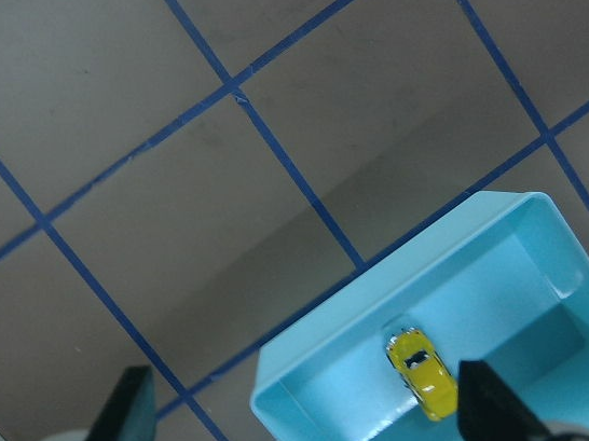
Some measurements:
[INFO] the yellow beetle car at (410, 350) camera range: 51.8 cm.
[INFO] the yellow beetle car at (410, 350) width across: 4.2 cm.
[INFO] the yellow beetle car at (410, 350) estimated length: 10.0 cm.
